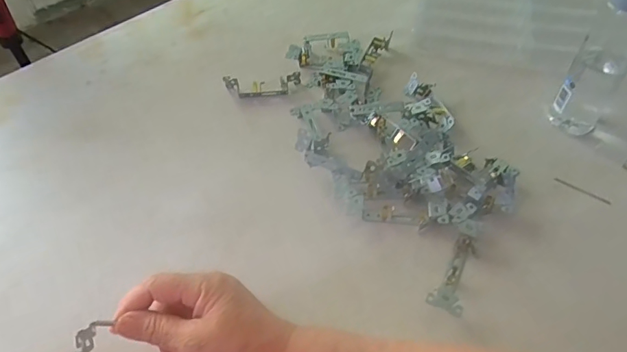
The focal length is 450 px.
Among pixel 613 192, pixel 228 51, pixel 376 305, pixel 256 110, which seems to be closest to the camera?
pixel 376 305

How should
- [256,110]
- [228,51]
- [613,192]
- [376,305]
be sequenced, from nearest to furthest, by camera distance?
[376,305] < [613,192] < [256,110] < [228,51]

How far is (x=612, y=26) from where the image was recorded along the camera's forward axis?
1.542 feet

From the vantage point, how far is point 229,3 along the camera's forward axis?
77.6 cm

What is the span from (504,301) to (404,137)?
21.0 cm

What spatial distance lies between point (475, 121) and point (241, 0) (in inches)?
18.22

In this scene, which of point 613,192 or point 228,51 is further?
point 228,51

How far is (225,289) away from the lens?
1.148ft

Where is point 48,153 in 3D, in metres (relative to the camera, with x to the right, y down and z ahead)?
(-0.335, -0.028, 0.566)

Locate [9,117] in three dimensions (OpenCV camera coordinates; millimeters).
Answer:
(-418, -81, 616)

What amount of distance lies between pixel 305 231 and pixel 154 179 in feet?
0.62

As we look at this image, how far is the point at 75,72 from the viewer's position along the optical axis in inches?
26.40

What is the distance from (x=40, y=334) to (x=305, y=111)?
14.58 inches

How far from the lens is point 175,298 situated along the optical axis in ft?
1.14

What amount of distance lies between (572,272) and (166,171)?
45.0 cm

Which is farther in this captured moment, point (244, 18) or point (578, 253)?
point (244, 18)

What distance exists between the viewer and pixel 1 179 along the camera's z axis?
0.54 metres

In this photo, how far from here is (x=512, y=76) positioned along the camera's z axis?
0.64 meters

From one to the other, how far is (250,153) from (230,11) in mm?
334

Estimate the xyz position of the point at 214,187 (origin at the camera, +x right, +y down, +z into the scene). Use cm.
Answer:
(-11.4, 1.4, 51.8)

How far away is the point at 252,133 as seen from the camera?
1.889ft

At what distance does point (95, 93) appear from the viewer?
64.2 cm

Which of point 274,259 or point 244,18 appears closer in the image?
point 274,259
